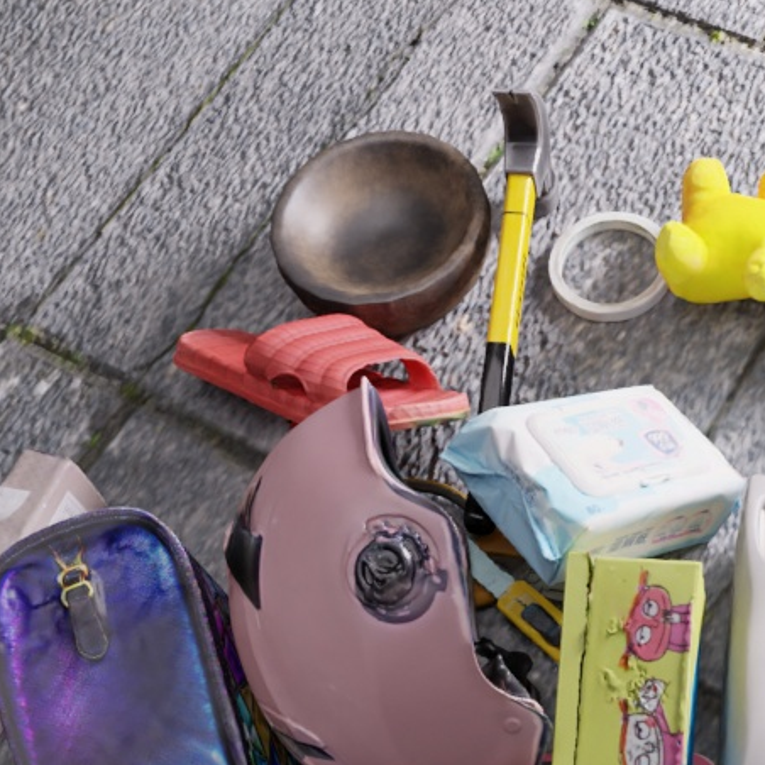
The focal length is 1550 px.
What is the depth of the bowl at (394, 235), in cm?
115.0
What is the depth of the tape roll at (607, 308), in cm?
115.3
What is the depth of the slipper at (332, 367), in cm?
106.7
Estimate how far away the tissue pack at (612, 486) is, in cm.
99.3
